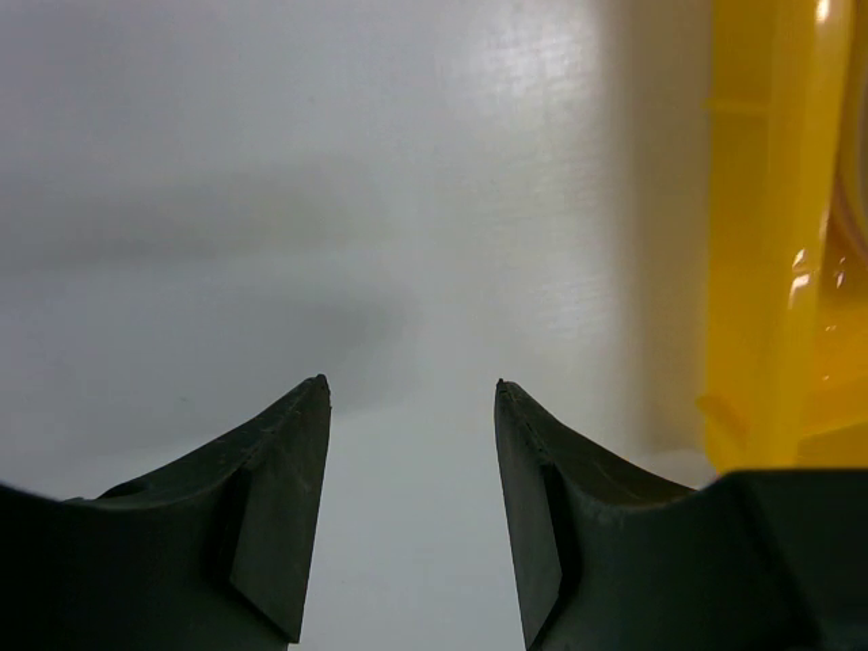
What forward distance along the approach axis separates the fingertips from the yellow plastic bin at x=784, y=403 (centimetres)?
Roughly 0.9 centimetres.
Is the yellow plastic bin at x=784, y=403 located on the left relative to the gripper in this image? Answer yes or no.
No.
